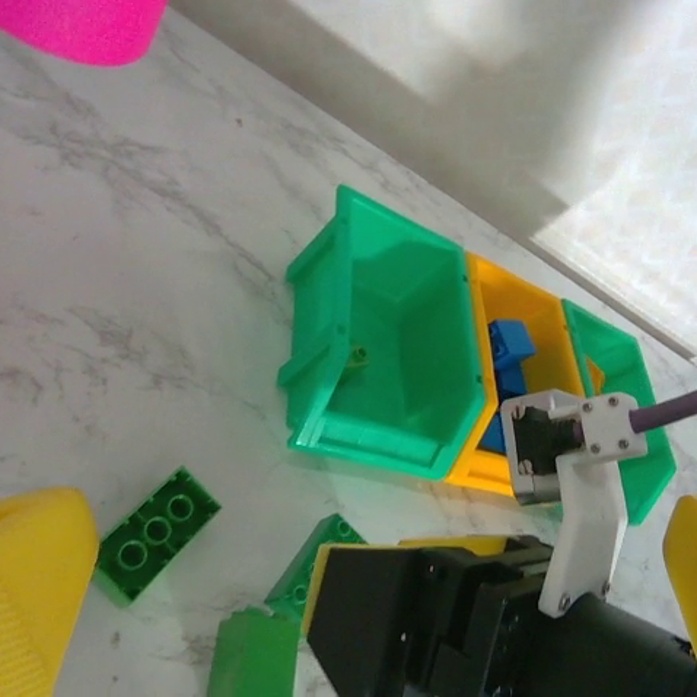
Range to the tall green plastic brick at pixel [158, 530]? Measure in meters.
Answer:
It's 0.284 meters away.
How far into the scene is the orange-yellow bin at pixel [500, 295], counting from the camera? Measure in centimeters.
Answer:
About 48.9 centimeters from the camera.
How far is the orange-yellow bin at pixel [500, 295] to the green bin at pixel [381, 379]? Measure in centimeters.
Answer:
Roughly 13.2 centimeters in a straight line.
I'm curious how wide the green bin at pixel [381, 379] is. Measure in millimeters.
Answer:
That'd be about 135 millimeters.
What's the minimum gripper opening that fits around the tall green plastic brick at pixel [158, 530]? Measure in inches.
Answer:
Something like 1.2 inches.
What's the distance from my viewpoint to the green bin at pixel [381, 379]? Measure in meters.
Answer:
The camera is 0.445 meters from the green bin at pixel [381, 379].
